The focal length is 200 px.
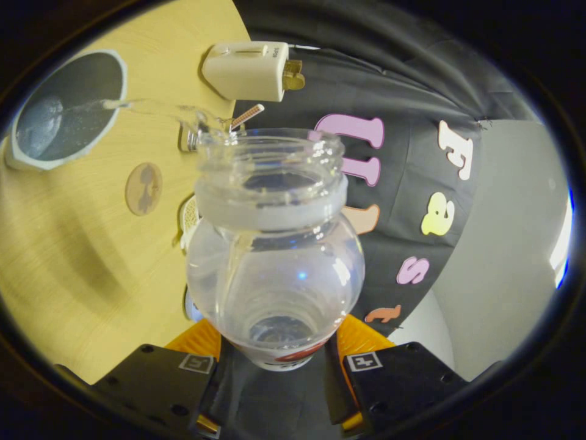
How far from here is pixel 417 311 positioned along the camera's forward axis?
1390 millimetres

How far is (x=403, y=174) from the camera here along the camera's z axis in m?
0.79

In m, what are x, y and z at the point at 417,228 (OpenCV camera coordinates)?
(0.628, 0.044, 0.868)

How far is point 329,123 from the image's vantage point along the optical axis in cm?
72.6

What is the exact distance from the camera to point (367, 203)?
818mm

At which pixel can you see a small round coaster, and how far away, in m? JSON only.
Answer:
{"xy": [143, 188], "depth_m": 0.234}

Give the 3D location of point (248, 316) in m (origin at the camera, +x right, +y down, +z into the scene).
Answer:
(-0.016, 0.040, 0.063)

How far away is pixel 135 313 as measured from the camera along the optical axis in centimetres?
21.0

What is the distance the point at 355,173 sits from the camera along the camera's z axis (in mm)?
781

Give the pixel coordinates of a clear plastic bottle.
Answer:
(274, 256)

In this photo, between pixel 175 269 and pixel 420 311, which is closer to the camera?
pixel 175 269

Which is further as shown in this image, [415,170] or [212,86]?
[415,170]

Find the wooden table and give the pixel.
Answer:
(69,256)

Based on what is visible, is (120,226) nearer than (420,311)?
Yes

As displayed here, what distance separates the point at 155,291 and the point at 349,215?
754mm

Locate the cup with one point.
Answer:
(67, 110)

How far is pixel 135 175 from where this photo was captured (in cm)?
21.3

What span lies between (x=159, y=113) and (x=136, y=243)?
238mm

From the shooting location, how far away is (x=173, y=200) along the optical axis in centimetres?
32.7

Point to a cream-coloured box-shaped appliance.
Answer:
(248, 69)

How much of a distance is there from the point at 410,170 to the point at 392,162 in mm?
105

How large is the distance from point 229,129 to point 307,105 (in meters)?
0.56
